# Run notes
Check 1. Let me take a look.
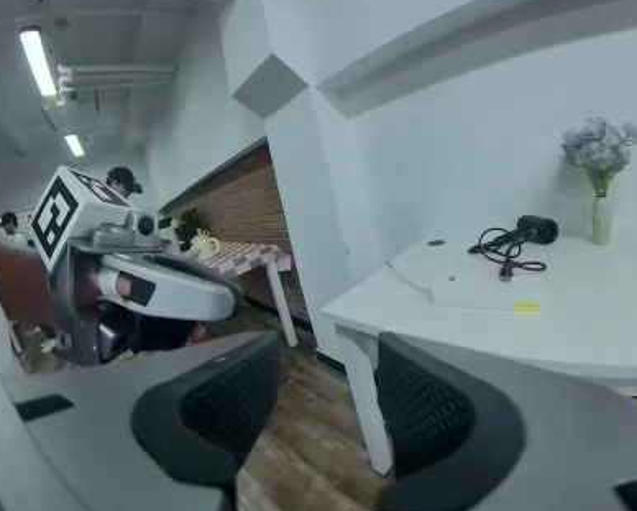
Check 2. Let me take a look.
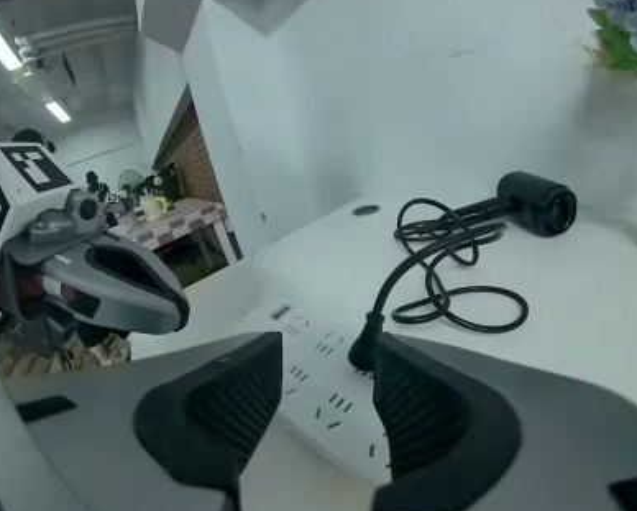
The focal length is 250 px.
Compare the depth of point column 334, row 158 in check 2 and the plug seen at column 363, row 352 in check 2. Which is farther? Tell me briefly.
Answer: That's point column 334, row 158 in check 2.
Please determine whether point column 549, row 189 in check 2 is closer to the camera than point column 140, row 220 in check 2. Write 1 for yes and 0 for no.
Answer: 1
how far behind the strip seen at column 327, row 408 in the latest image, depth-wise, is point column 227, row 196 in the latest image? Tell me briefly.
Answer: About 0.88 meters.
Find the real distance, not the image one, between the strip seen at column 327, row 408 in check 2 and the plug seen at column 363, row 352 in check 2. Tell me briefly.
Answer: Around 0.04 meters, point to point.
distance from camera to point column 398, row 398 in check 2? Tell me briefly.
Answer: Its depth is about 0.09 meters.
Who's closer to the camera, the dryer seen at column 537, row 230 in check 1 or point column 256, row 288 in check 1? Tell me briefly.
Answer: The dryer seen at column 537, row 230 in check 1, it seems.
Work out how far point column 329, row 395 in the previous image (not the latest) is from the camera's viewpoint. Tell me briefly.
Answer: Close to 1.34 meters.
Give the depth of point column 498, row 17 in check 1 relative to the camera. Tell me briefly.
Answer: I'd estimate 0.46 meters.
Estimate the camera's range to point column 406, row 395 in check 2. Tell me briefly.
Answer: I'd estimate 0.09 meters.
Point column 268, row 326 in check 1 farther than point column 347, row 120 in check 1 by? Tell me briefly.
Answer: Close to 1.18 meters.
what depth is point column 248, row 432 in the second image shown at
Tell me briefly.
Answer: I'd say 0.08 meters.
